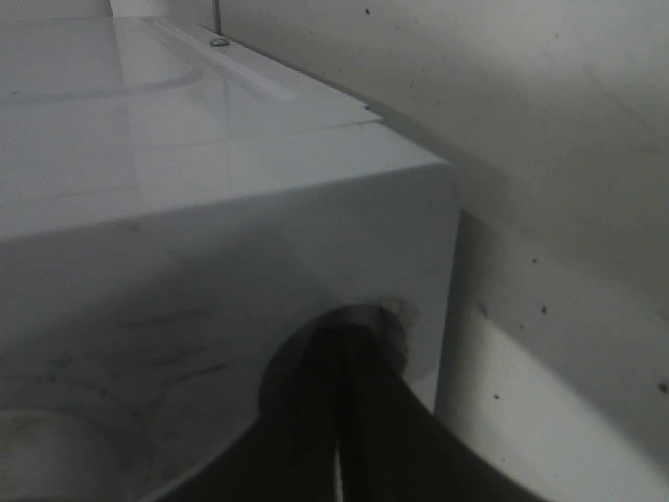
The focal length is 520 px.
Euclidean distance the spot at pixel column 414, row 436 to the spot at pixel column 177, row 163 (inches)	2.5
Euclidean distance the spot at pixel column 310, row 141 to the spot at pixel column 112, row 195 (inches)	1.7
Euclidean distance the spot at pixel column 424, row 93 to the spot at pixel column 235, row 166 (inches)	2.7
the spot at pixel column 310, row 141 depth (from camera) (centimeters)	11.2
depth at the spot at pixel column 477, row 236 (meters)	0.134
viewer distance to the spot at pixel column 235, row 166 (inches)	3.8
